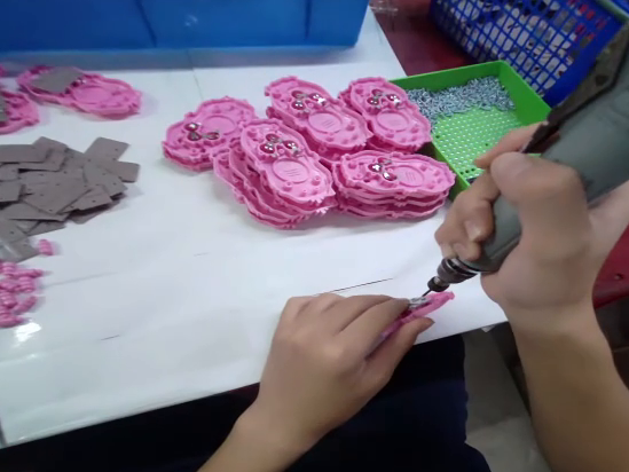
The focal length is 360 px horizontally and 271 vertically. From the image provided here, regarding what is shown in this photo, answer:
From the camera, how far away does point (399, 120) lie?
0.333 m

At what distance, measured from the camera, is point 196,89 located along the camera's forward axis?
39.6cm

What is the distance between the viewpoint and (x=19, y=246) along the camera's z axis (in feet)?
0.973

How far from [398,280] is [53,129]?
0.332m

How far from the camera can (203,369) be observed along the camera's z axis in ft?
0.817

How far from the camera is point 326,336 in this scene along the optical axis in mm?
200

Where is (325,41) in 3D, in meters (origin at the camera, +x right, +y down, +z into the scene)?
(0.015, -0.256, 0.427)

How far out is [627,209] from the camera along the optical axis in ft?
0.472

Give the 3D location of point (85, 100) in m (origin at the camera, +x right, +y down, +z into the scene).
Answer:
(-0.190, -0.146, 0.368)

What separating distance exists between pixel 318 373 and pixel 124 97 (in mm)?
352

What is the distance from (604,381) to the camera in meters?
0.175

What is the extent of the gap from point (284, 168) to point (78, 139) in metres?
0.183

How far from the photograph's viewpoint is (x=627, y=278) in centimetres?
31.0

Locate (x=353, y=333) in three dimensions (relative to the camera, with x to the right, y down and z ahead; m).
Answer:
(0.023, 0.075, 0.200)

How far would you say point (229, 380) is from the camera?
0.245 meters
